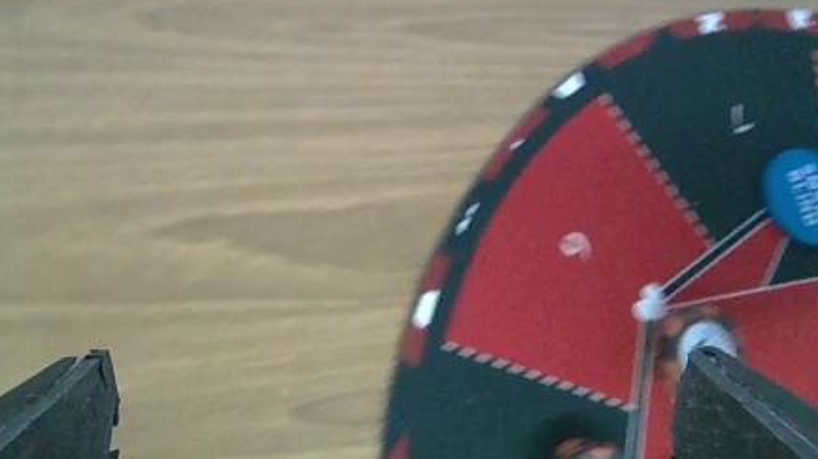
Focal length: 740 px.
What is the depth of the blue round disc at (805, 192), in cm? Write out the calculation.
Actual size ≈ 4.7 cm
Edges: (805, 150), (805, 242)
Apparent size = 242 − 150 = 92 px
Distance from the camera = focal length × actual size / apparent size = 740 × 4.7 / 92 = 37.8 cm
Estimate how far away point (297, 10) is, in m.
0.330
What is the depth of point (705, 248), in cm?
34.6
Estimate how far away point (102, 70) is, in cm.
30.0
